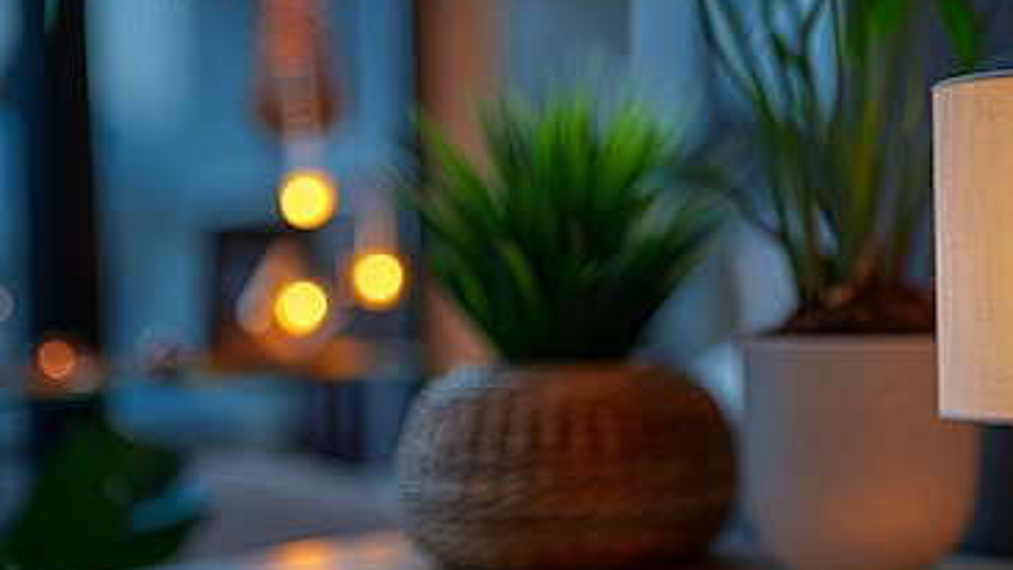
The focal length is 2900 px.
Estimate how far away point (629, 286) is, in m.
1.713
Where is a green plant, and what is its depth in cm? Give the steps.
Pixel: (563, 219)
Edge pixels: (422, 225), (718, 214)
Size in the image = sqrt((718 - 422)^2 + (225 - 214)^2) = 296 px
True size: about 17.5 cm
Depth = focal length * true size / size in the image = 2900 * 17.5 / 296 = 171.5 cm
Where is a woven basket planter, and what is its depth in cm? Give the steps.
Pixel: (563, 469)
Edge pixels: (399, 471), (732, 466)
Size in the image = sqrt((732 - 399)^2 + (471 - 466)^2) = 333 px
True size: about 19.0 cm
Depth = focal length * true size / size in the image = 2900 * 19.0 / 333 = 165.5 cm
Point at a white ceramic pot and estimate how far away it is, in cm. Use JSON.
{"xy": [853, 460], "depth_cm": 158.7}
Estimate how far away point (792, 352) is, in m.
1.598
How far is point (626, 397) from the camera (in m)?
1.674
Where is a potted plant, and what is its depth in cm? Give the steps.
Pixel: (560, 341)
Edge pixels: (560, 92), (566, 568)
Size in the image = sqrt((566 - 560)^2 + (568 - 92)^2) = 476 px
True size: about 27.8 cm
Depth = focal length * true size / size in the image = 2900 * 27.8 / 476 = 169.4 cm
